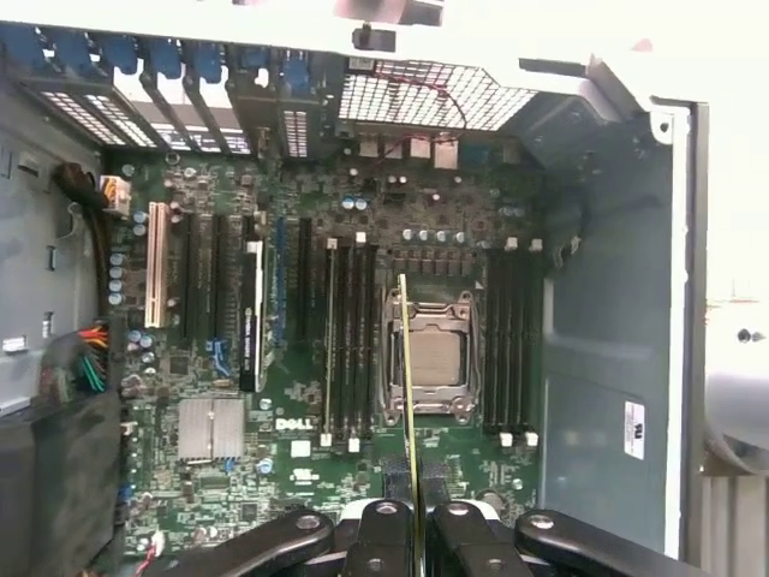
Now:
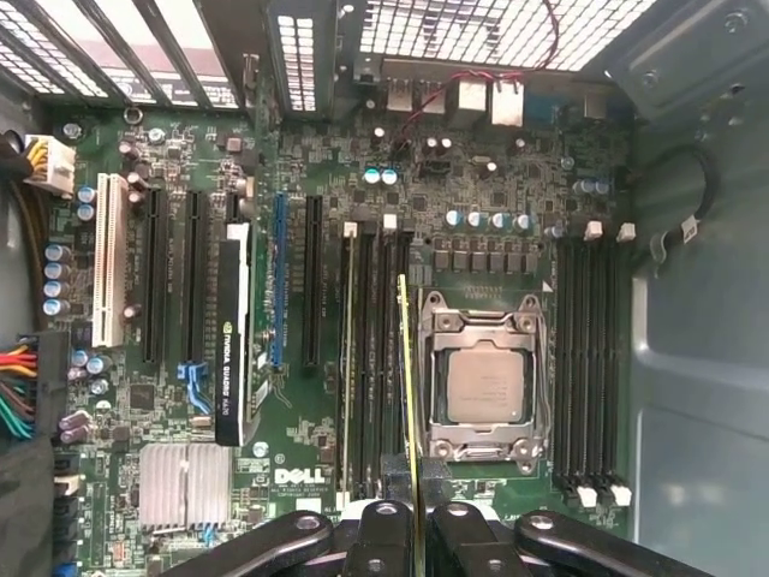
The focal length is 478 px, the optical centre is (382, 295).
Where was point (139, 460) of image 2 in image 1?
[177, 411]
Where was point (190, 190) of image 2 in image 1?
[215, 214]
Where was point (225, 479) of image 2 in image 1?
[240, 425]
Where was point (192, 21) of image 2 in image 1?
[228, 110]
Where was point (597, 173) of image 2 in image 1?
[518, 201]
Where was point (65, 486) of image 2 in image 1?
[124, 428]
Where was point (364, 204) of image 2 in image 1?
[343, 224]
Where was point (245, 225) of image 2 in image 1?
[260, 242]
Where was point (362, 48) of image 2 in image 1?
[340, 116]
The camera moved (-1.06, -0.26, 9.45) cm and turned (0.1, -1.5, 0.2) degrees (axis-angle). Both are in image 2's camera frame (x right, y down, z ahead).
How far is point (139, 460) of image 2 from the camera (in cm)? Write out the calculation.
Match in image 1: (177, 411)
Lens distortion: small
Corrected for the turn = (177, 411) rotated by (-0.1, 1.5, -0.2) degrees = (192, 411)
Disparity in x = 192 - 139 = 53 px
Pixels from centre = 192 - 382 = -190 px
Depth = (focal length * move right - pixels from centre * move ahead) / disparity = (478 * (-1.06) - (-190) * 9.45) / 53 = (-506.68 - (-1795.5)) / 53 = 1288.82 / 53 = 24.3 cm
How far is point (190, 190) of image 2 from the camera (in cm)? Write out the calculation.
Match in image 1: (215, 214)
Lens distortion: small
Corrected for the turn = (215, 214) rotated by (-0.1, 1.5, -0.2) degrees = (229, 216)
Disparity in x = 229 - 190 = 39 px
Pixels from centre = 229 - 382 = -153 px
Depth = (focal length * move right - pixels from centre * move ahead) / disparity = (478 * (-1.06) - (-153) * 9.45) / 39 = (-506.68 - (-1445.85)) / 39 = 939.17 / 39 = 24.1 cm
